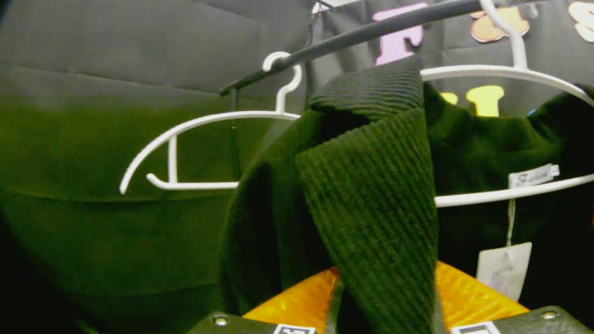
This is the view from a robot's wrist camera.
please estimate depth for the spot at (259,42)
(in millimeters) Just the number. 1079
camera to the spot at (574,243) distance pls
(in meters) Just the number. 0.140
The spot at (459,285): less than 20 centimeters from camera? Yes
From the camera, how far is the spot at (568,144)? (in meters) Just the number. 0.148
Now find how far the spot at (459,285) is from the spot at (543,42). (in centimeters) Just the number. 105.4
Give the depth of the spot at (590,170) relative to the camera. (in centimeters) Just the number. 13.8
